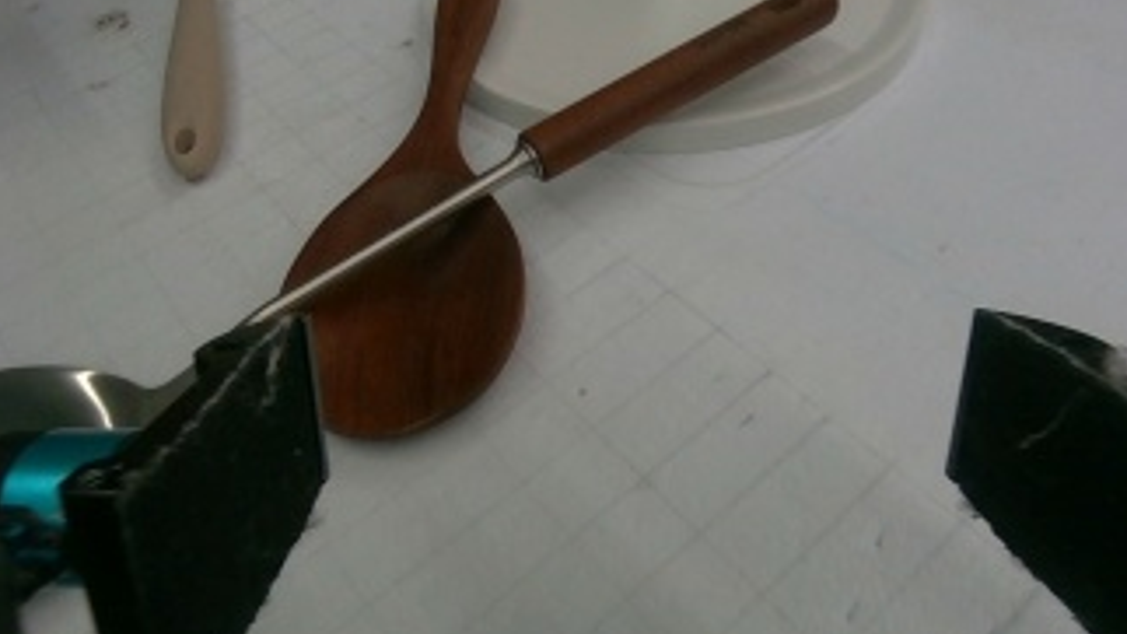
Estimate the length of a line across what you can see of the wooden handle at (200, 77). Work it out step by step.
True size ≈ 2.1 cm
Opposite edges: (166, 77), (222, 77)
Size in pixels = 222 - 166 = 56 px
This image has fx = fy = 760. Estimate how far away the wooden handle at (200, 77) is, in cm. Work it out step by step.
Depth = focal length * true size / size in pixels = 760 * 2.1 / 56 = 28.5 cm
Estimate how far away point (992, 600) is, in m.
0.166
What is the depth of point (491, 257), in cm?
22.1
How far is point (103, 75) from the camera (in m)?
0.333
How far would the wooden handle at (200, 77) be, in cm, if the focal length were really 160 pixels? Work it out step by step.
Depth = focal length * true size / size in pixels = 160 * 2.1 / 56 = 6.0 cm
